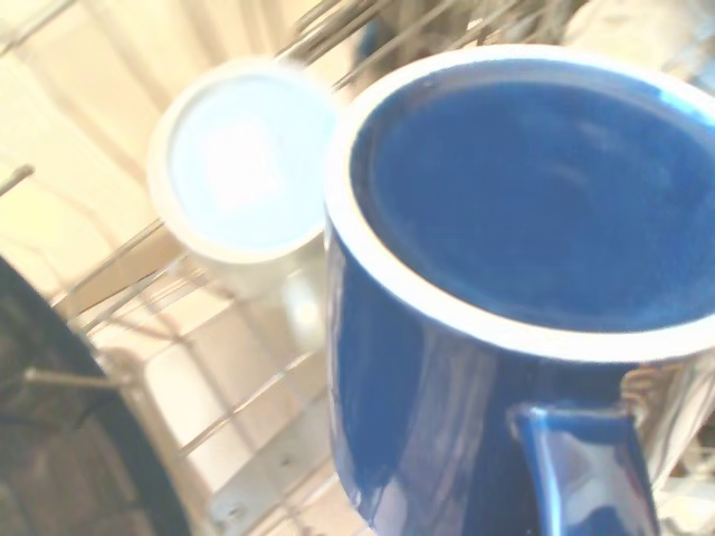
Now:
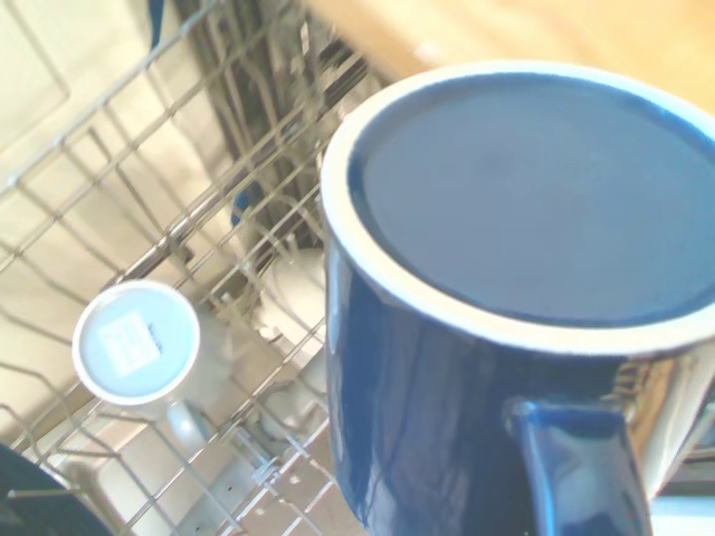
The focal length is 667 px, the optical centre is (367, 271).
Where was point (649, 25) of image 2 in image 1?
out of view
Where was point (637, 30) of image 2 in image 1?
out of view
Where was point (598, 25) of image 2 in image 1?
out of view
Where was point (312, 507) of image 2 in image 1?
hidden
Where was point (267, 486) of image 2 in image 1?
hidden
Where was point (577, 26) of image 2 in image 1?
out of view
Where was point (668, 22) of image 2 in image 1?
out of view
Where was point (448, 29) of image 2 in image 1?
out of view
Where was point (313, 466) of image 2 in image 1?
hidden
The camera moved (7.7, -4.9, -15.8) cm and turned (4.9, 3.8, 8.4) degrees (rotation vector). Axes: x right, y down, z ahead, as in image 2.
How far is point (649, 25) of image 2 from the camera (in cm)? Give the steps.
In image 1: out of view, so can't triangulate
Estimated depth: about 25.2 cm
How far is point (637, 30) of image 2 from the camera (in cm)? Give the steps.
In image 1: out of view, so can't triangulate
Estimated depth: about 25.1 cm
